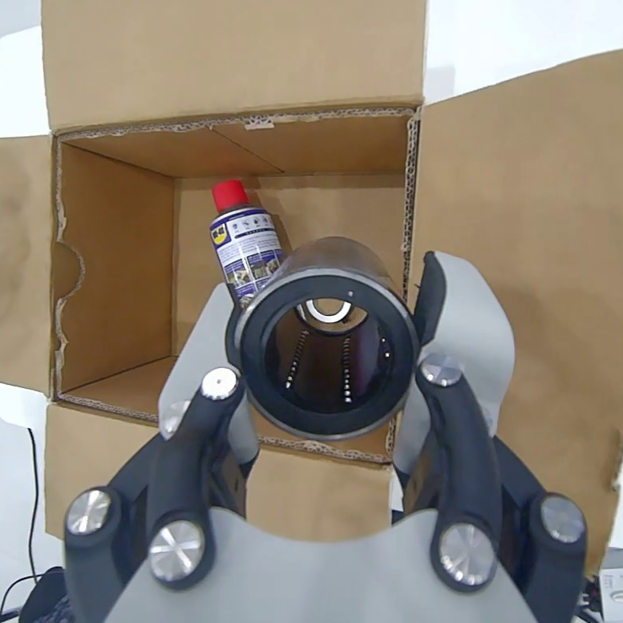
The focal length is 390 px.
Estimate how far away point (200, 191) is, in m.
0.45
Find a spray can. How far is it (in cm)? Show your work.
Location: (245, 242)
Edge pixels: (215, 250), (275, 231)
Apparent size = sqrt((275 - 215)**2 + (250 - 231)**2) = 63 px
Actual size ~ 6.1 cm
Distance from the camera = focal length * actual size / apparent size = 390 * 6.1 / 63 = 37.8 cm
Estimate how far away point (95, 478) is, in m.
0.31
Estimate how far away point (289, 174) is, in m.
0.42
